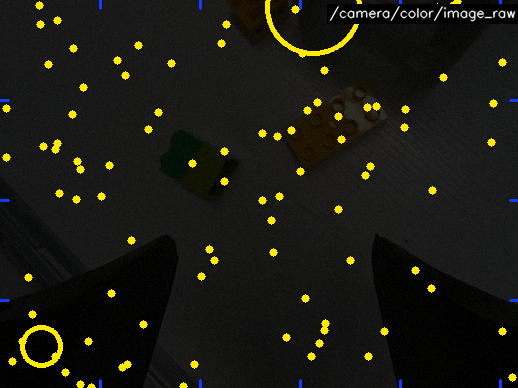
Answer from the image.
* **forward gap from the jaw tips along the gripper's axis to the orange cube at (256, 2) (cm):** 19
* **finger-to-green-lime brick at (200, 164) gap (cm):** 11
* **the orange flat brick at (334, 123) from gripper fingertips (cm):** 12
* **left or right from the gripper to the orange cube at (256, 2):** left
